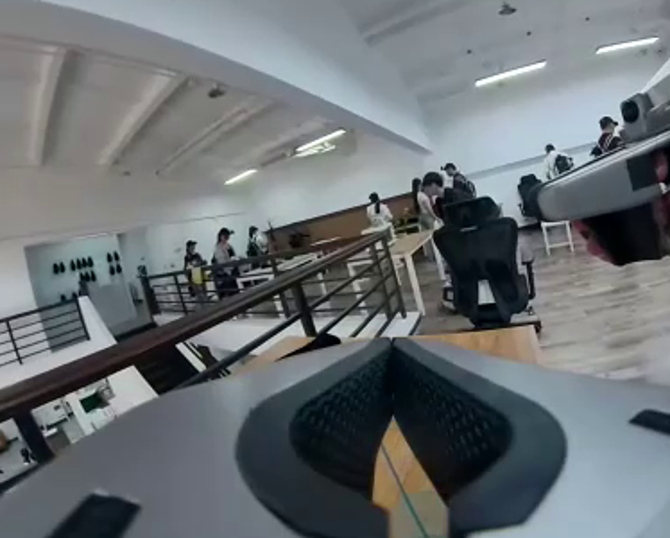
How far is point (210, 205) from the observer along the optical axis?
23.738 feet

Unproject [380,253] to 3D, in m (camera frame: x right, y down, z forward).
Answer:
(0.472, -0.152, 2.815)

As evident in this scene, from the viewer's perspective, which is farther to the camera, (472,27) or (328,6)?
(472,27)

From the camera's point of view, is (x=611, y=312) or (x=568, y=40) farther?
(x=568, y=40)

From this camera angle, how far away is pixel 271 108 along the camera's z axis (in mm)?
4266

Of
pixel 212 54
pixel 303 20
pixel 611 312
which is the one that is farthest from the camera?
pixel 303 20

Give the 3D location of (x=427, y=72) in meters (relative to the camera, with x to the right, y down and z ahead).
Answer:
(1.488, -3.347, 3.635)

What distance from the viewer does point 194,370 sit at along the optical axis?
5.09 metres

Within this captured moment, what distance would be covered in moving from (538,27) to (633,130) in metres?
5.00

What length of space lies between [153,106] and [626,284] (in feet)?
20.50

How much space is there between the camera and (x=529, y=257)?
1.56m

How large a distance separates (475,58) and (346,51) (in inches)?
108.45

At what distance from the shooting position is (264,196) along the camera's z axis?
688.4cm

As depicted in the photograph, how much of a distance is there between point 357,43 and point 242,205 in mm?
5408

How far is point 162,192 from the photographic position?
6.02 meters

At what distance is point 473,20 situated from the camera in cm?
230.4

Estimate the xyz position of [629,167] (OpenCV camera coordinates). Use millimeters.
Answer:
(155, -46, 84)

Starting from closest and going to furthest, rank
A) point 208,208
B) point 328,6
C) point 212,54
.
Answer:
1. point 212,54
2. point 328,6
3. point 208,208

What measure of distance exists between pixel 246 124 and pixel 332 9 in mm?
3124

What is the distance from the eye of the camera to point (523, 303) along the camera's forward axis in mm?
1461

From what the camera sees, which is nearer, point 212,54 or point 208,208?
point 212,54

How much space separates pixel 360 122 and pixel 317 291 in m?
2.85

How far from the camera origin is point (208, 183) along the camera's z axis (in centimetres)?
715.8
